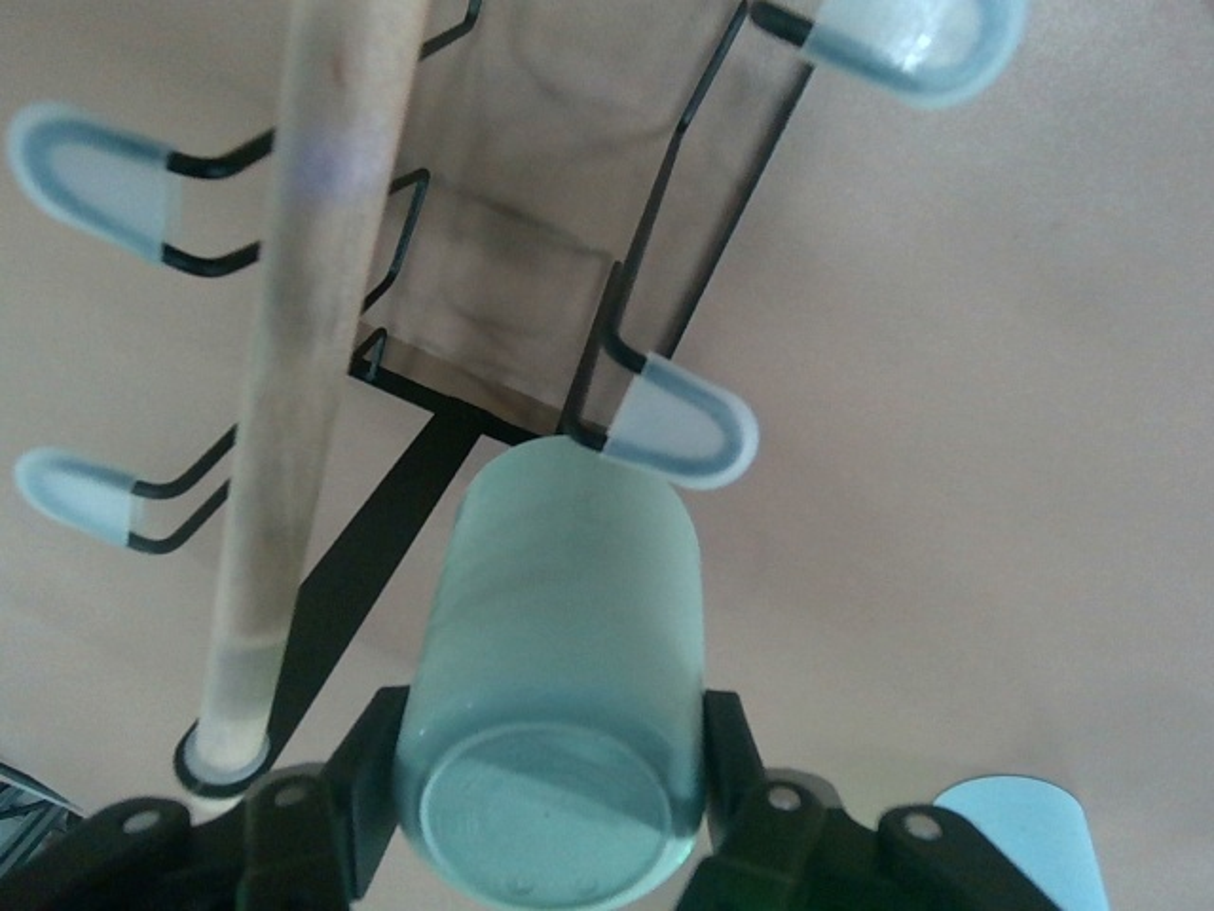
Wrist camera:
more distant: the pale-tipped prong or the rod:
pale-tipped prong
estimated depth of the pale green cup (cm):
13
